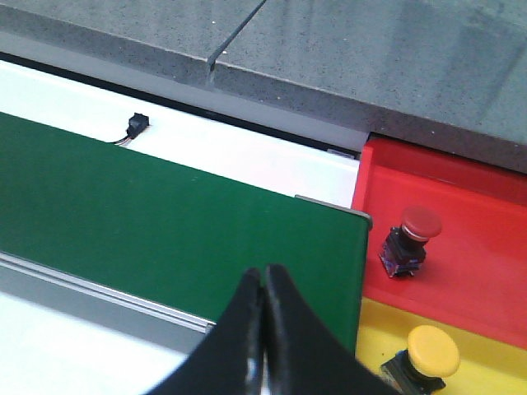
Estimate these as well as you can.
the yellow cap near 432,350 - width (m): 0.037
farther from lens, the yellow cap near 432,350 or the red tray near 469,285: red tray
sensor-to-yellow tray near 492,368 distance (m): 0.371
